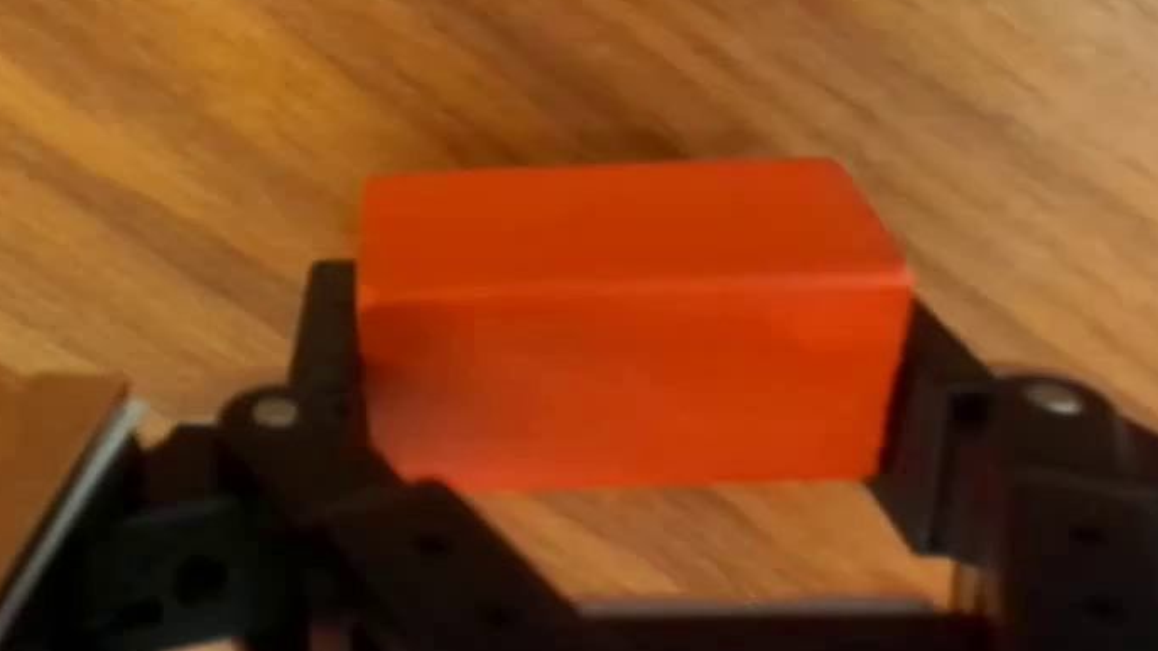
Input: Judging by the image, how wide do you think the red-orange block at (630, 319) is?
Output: Best guess: 0.038 m.
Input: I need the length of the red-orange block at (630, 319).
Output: Estimated 0.060 m.
